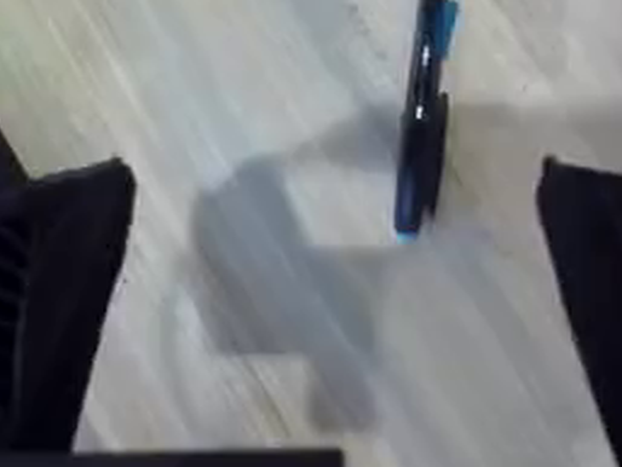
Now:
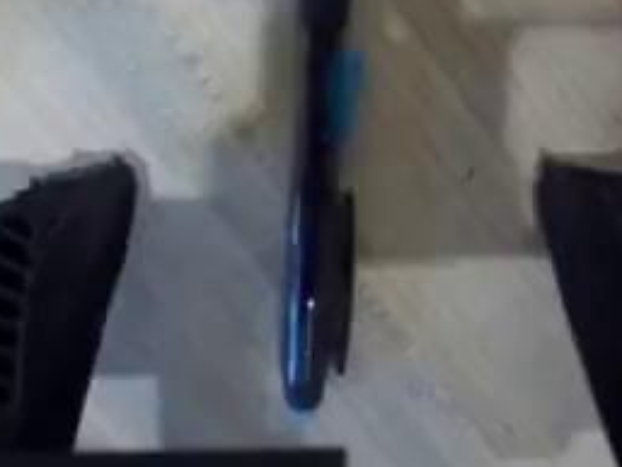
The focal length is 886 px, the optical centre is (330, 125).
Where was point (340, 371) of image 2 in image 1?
[431, 212]
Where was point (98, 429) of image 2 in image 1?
[269, 252]
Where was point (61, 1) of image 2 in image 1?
out of view
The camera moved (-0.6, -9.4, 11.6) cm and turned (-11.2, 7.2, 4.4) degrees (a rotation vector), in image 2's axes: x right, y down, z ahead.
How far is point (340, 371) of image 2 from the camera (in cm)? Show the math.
Same point in image 1: (431, 212)
Lens distortion: small
Without the rotation = (431, 212) rotated by (11.2, -7.2, -4.4) degrees = (319, 35)
Shift in y = 35 - 371 = -336 px
Pixels from centre = 35 - 125 = -90 px
Depth = (focal length · move down - pixels from centre · move ahead) / shift = (886 · (-9.4) - (-90) · 11.6) / (-336) = (-8328.4 - (-1044)) / (-336) = -7284.4 / (-336) = 21.7 cm
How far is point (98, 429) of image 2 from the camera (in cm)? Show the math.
Same point in image 1: (269, 252)
Lens distortion: small
Without the rotation = (269, 252) rotated by (11.2, -7.2, -4.4) degrees = (160, 87)
Shift in y = 87 - 429 = -342 px
Pixels from centre = 87 - 125 = -38 px
Depth = (focal length · move down - pixels from centre · move ahead) / shift = (886 · (-9.4) - (-38) · 11.6) / (-342) = (-8328.4 - (-440.8)) / (-342) = -7887.6 / (-342) = 23.1 cm
